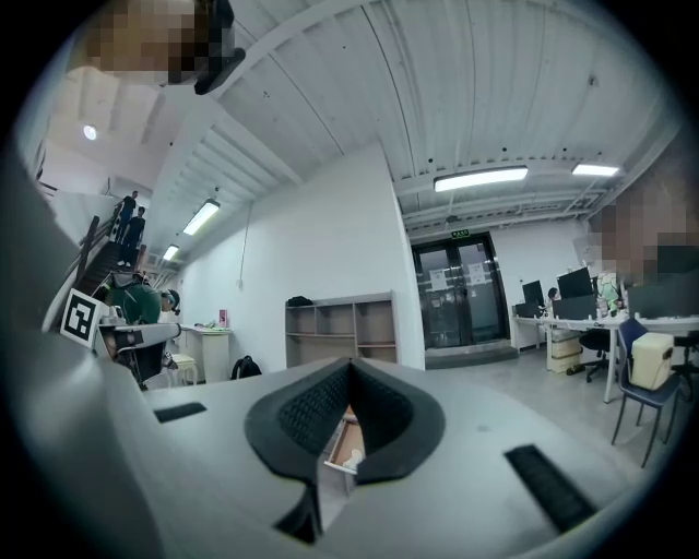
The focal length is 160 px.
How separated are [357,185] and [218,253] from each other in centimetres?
243.9

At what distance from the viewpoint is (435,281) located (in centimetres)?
329.6

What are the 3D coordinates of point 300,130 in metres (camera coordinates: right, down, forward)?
(-0.498, -1.378, 1.228)

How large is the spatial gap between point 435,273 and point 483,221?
148.3 centimetres

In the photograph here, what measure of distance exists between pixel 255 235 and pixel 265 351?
54.08 inches

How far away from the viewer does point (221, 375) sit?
1277 mm

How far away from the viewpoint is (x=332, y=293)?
125.9cm

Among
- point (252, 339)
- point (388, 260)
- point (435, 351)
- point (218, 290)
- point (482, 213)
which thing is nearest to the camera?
point (388, 260)

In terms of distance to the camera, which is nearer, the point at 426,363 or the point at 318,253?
the point at 318,253

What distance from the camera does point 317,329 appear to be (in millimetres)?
1126

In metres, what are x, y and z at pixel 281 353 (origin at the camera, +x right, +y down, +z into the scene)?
(-0.663, 0.737, 1.356)

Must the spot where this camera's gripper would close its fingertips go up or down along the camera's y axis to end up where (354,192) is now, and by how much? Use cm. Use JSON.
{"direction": "up", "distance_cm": 77.6}

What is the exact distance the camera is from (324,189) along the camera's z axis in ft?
4.968

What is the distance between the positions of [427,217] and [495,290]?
2127mm

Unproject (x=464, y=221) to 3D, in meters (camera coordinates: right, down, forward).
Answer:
(2.253, -1.063, 2.829)

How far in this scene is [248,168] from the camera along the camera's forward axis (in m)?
1.542

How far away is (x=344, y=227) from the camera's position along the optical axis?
133.2 cm

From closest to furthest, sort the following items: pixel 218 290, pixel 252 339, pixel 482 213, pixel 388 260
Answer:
pixel 388 260, pixel 252 339, pixel 218 290, pixel 482 213

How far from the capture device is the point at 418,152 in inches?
59.69

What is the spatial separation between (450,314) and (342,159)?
3.345 m

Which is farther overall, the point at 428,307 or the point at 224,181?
the point at 428,307

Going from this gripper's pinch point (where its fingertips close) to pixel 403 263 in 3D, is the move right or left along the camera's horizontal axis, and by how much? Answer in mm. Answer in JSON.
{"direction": "right", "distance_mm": 356}

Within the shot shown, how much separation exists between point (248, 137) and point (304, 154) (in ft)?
2.036

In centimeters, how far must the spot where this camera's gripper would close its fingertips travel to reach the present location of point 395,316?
88.6

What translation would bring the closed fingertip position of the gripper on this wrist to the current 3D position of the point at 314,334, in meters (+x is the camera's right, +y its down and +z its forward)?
(-0.271, 0.384, 1.006)

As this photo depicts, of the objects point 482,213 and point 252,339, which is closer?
point 252,339

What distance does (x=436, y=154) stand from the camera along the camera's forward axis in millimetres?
1514
